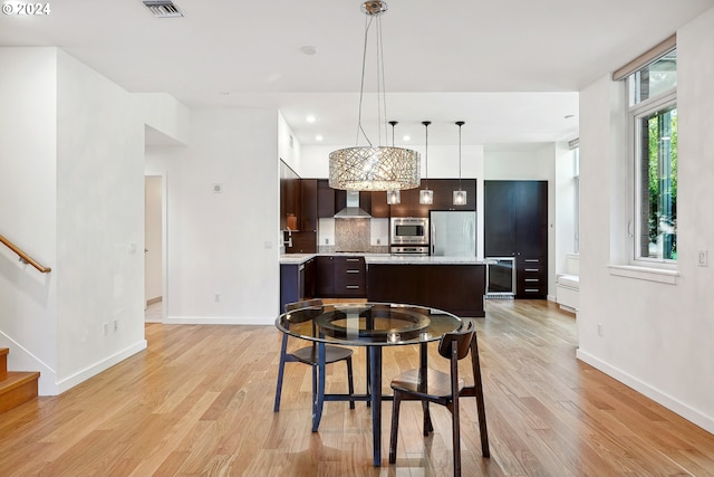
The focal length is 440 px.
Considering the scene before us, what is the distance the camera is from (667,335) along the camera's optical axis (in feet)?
10.2

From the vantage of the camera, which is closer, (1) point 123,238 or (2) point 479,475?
(2) point 479,475

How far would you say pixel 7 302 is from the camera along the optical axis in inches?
131

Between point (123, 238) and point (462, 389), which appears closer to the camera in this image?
point (462, 389)

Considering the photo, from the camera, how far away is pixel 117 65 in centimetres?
364

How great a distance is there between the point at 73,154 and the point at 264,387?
2.39 metres

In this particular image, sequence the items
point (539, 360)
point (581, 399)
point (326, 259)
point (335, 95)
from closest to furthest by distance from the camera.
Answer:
point (581, 399) < point (539, 360) < point (335, 95) < point (326, 259)

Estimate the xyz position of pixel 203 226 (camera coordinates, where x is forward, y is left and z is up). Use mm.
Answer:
(5930, 2055, 164)

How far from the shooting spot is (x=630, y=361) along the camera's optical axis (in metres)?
3.53

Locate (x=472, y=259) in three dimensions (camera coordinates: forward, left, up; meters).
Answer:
(6.39, -1.67, -0.31)

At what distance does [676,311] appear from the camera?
3023mm

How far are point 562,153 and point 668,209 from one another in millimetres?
4793

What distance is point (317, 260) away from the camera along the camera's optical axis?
26.0 feet

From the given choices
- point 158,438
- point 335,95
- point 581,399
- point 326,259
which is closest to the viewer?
point 158,438

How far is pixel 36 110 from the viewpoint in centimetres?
332

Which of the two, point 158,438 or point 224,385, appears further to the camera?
point 224,385

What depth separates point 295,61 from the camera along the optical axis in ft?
11.8

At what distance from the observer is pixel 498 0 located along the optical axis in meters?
2.63

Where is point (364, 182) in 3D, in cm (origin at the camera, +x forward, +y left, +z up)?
(322, -5, 41)

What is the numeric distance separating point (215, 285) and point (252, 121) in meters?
2.25

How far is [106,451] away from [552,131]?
7.12 metres

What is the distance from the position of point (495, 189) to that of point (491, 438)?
20.5ft

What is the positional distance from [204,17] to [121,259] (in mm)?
2526
